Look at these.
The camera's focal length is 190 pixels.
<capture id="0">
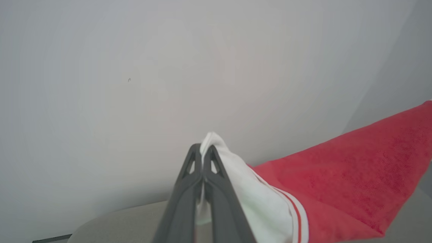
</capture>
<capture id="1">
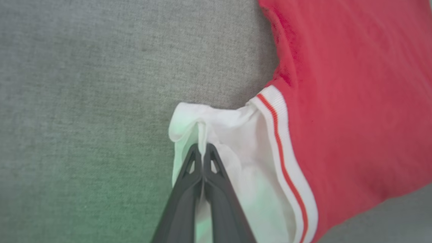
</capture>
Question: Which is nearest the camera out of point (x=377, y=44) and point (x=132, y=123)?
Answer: Point (x=132, y=123).

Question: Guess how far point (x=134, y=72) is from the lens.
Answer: 10.6 centimeters.

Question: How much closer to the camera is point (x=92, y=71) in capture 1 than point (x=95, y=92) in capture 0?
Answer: 30.1 centimeters.

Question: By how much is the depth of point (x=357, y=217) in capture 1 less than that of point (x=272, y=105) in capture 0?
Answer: 38.2 centimeters.

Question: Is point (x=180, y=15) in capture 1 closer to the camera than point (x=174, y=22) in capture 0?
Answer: Yes.

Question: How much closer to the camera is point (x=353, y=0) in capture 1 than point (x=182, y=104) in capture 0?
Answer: 29.2 centimeters.

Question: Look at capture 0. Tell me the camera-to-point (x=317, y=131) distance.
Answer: 68.3 centimeters.

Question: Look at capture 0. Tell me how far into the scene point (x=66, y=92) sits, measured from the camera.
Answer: 38.3 centimeters.

